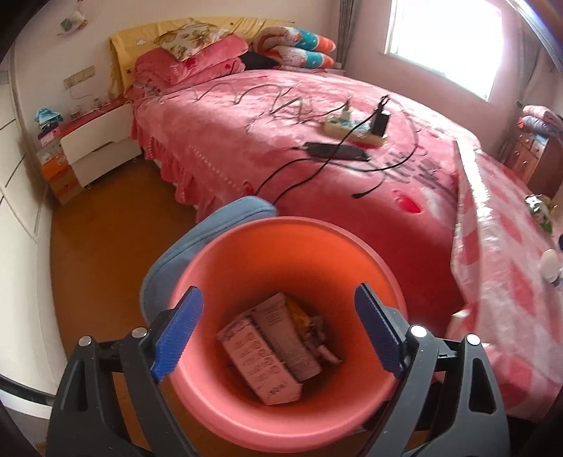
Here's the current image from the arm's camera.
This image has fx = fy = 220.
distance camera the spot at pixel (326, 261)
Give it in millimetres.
The camera is 251 millimetres from the spot at pixel (326, 261).
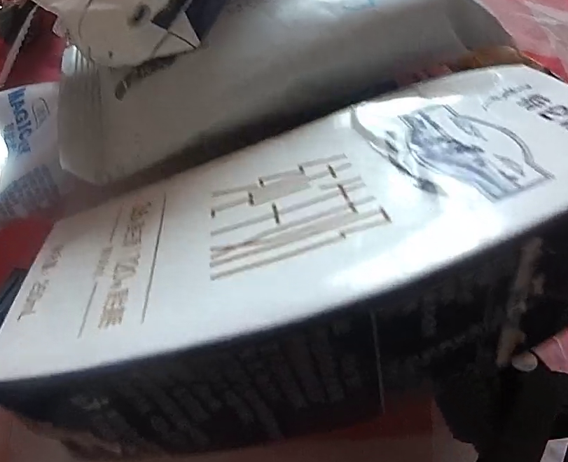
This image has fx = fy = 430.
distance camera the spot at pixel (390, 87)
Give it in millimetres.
The camera is 107 millimetres from the spot at pixel (390, 87).
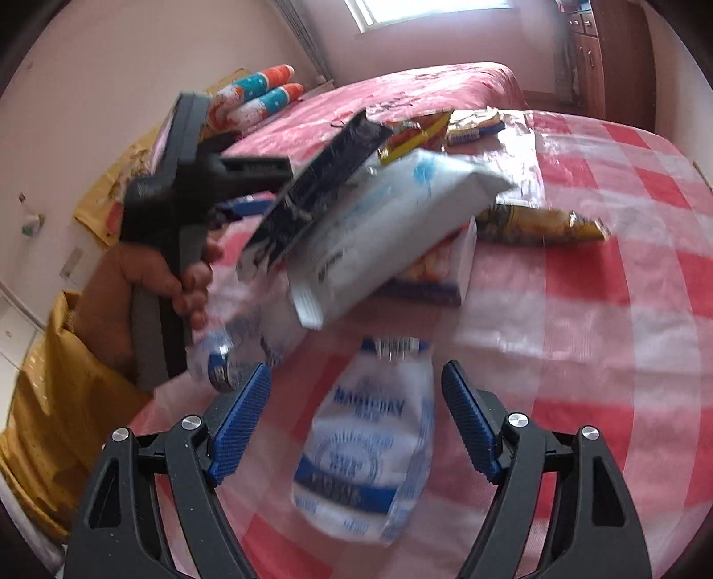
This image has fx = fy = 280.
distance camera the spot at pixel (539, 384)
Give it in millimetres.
The camera is 100 millimetres from the spot at pixel (539, 384).
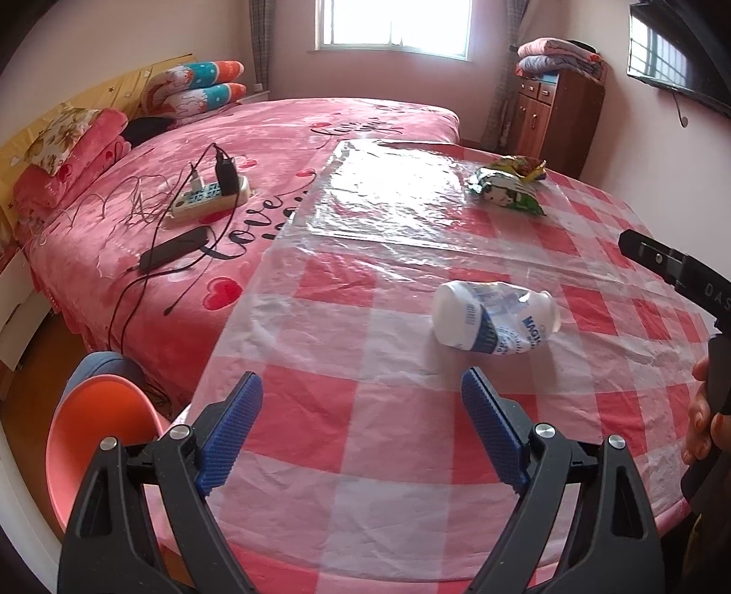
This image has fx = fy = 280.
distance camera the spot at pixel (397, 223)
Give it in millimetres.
The camera is 269 millimetres from the spot at pixel (397, 223).
